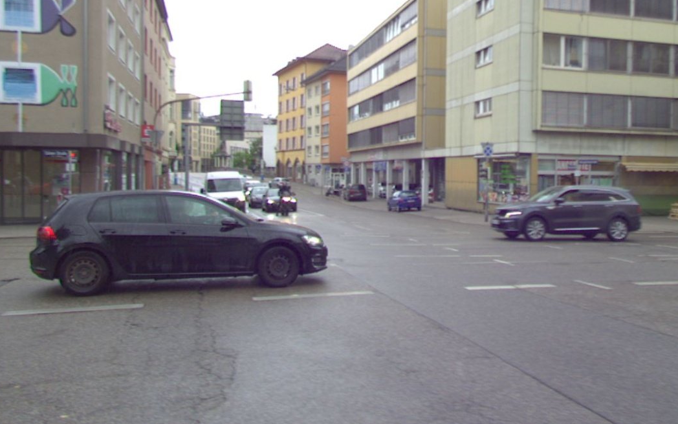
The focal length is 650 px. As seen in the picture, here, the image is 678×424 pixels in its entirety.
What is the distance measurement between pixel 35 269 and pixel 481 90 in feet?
106

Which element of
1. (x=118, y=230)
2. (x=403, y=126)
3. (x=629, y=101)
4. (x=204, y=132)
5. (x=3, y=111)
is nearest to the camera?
(x=118, y=230)

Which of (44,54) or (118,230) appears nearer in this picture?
(118,230)

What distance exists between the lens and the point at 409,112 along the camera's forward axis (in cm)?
5073

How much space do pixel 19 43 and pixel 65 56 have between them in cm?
171

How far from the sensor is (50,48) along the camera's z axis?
27872mm

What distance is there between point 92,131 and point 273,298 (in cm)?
2131

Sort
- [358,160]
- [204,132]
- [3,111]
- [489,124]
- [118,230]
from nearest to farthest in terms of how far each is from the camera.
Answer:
[118,230], [3,111], [489,124], [204,132], [358,160]

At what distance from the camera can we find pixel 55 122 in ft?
92.1

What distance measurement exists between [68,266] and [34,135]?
68.9 ft

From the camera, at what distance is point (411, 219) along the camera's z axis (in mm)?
42875

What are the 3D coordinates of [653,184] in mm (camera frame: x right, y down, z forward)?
(17824, -1498, 34752)

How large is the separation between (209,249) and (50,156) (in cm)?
2127

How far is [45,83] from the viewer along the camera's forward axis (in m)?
27.9

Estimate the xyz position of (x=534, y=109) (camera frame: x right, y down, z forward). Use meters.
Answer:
(10.33, -5.25, 32.82)

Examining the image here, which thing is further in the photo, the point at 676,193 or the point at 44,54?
the point at 676,193

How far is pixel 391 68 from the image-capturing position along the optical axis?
5674 cm

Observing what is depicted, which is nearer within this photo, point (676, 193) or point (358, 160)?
point (676, 193)

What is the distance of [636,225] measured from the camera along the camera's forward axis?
1928cm

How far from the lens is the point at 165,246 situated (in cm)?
945

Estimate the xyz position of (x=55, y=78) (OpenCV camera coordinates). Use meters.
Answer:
(-11.50, -5.37, 27.96)

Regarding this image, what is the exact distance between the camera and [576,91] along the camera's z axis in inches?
1299

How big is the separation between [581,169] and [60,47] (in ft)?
74.1
